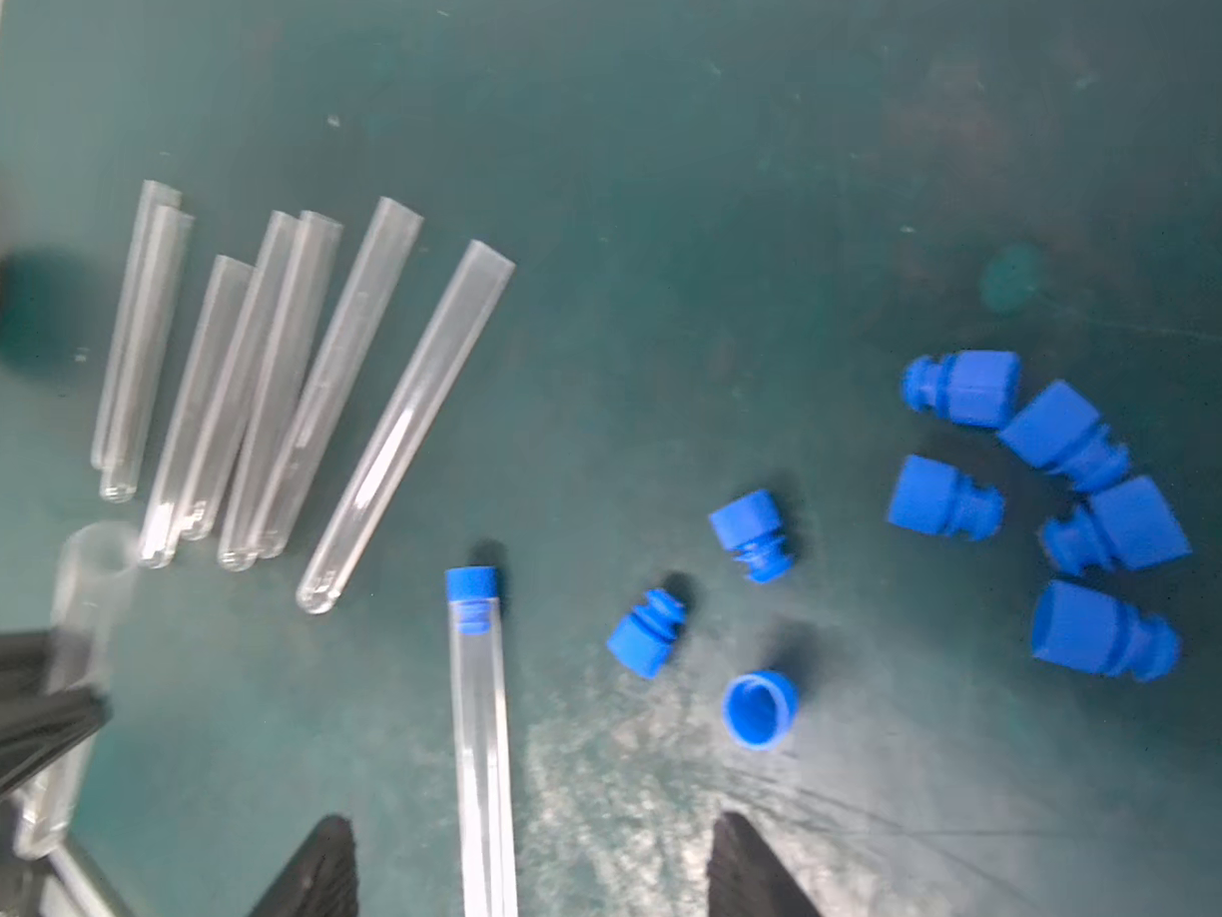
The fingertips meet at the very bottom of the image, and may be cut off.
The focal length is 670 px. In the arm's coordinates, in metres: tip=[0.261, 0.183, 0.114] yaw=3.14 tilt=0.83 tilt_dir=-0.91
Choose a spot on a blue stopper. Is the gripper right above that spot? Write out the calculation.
Blue stopper: at (939, 503)
Spot straight below the gripper: (728, 741)
Offset right in the picture ≈ 0.050 m
Offset up in the picture ≈ 0.054 m
Picture right, in the arm's axes = (cos(yaw), sin(yaw)) = (cos(3.14), sin(3.14)) = (-1.000, 0.002)
Picture up, in the arm's axes = (-sin(yaw), cos(yaw)) = (-0.002, -1.000)
Move = offset right × picture right + offset up × picture up = 0.050 × (-1.000, 0.002) + 0.054 × (-0.002, -1.000) = (-0.050, -0.054) m
Goal = tip + move = (0.261, 0.183) + (-0.050, -0.054) = (0.211, 0.129) m
Length of the move = √((-0.050)² + (-0.054)²) = 0.074 m
Lined up (within 0.02 m)? 0.074 ≥ 0.02, so no
